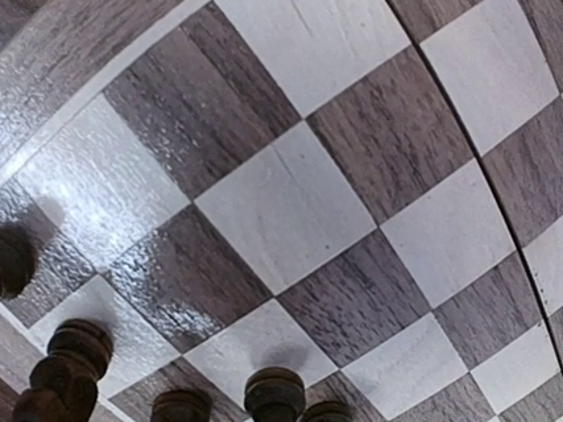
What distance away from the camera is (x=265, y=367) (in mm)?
107

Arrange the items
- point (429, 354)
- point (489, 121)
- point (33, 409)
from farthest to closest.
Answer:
point (429, 354)
point (489, 121)
point (33, 409)

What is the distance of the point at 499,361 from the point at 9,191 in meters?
0.144

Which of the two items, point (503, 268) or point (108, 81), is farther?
point (503, 268)

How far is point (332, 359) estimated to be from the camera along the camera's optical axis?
11.5 cm

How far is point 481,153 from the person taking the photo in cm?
9.8

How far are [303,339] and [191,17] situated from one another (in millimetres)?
80

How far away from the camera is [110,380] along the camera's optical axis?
112mm

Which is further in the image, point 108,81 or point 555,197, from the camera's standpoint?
point 555,197

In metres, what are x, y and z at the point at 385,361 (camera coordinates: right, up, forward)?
(0.029, -0.042, 0.117)

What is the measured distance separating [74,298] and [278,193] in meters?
0.057

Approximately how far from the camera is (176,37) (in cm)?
8.2

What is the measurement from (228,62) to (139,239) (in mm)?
44

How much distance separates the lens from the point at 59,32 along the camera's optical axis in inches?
3.11

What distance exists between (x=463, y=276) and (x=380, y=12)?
6.8cm

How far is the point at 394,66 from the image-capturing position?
8.9 centimetres

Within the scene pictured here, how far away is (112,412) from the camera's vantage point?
0.116 m

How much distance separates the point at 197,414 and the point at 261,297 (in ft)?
0.129

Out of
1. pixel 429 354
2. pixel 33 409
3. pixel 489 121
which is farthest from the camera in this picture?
pixel 429 354

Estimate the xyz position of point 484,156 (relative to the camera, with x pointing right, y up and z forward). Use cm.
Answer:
(4.8, 1.3, 9.8)

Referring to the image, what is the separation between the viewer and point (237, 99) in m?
0.088

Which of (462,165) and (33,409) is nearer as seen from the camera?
(33,409)

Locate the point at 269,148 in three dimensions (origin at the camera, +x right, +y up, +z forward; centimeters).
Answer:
(-0.2, 1.3, 9.3)
